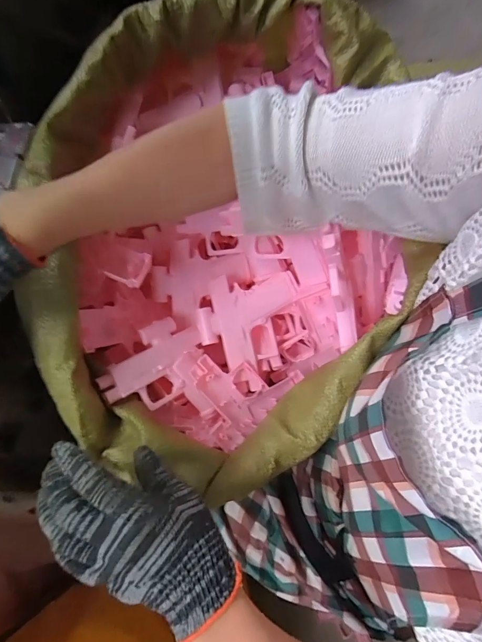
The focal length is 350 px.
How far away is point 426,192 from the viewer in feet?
0.790

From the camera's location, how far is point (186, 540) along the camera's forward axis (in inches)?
9.07

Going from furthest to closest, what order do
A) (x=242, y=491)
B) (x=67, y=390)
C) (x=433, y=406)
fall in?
(x=242, y=491), (x=67, y=390), (x=433, y=406)

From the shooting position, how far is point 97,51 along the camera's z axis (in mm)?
321

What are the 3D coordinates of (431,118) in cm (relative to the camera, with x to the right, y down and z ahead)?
(11.3, -11.9, 22.0)

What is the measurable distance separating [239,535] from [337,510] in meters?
0.157

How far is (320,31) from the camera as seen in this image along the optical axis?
0.395 m

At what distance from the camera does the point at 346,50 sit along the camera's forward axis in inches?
14.50

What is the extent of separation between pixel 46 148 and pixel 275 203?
20.1 centimetres

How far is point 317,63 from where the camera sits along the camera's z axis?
43.2cm

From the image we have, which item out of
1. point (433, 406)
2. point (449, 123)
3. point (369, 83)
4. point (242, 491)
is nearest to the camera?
point (449, 123)

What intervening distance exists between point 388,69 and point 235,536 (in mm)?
575

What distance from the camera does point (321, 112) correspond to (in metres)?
0.258

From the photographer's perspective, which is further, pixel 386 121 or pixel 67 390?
pixel 67 390

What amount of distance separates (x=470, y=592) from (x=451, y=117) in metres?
0.278

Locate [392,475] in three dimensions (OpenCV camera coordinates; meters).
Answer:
(0.098, 0.101, 0.225)

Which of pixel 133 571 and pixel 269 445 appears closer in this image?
pixel 133 571

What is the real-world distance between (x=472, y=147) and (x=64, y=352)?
33.7cm

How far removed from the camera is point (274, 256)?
0.430 m

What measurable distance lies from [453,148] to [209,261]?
0.956 ft

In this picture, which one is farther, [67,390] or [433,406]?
[67,390]

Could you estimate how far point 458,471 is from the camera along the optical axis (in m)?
0.223

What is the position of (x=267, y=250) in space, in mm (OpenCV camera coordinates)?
(31, -84, 439)
